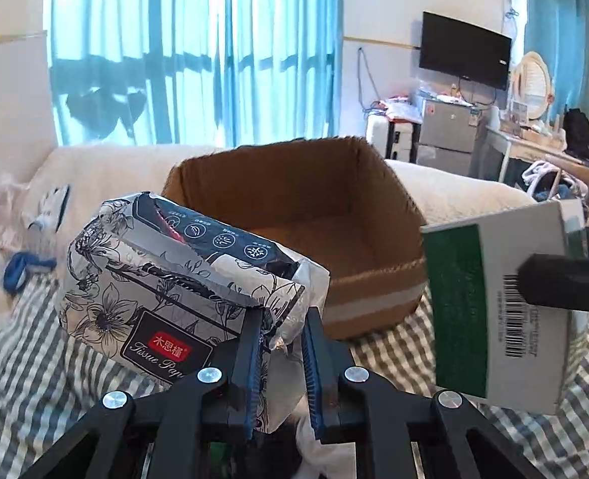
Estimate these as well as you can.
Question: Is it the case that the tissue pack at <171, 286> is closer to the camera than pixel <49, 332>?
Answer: yes

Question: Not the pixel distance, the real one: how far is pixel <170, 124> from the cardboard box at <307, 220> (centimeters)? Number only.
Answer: 136.1

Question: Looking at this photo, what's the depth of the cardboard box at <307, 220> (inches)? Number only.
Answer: 19.3

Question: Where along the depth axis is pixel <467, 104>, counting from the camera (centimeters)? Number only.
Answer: 155.6

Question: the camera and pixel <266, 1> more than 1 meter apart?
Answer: yes

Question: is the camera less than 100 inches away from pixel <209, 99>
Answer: yes

